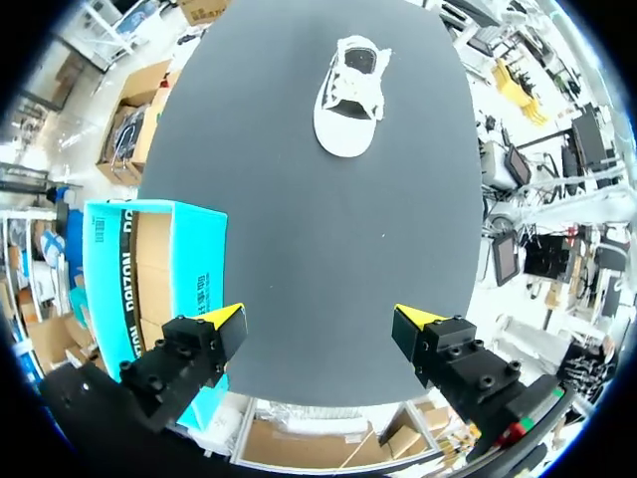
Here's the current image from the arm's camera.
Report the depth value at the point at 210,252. The camera is separated from the point at 210,252 by 260 mm.
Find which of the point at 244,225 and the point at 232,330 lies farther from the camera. Comparing the point at 244,225 with the point at 232,330, the object at greater depth is the point at 244,225.
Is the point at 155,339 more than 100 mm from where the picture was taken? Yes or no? Yes.
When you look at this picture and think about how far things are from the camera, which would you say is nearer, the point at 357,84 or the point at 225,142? In this photo, of the point at 357,84 and the point at 225,142, the one closer to the camera is the point at 357,84.
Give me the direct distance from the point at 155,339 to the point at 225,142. Straight-line distance, the point at 155,339 to the point at 225,142: 422 mm.
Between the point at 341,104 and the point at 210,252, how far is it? The actual distance between the point at 210,252 and the point at 341,104 is close to 276 mm.
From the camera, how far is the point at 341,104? The distance from the camera to the point at 341,104 is 256 mm.
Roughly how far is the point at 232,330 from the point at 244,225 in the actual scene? The distance separating the point at 232,330 and the point at 244,225 is roughly 242 mm.
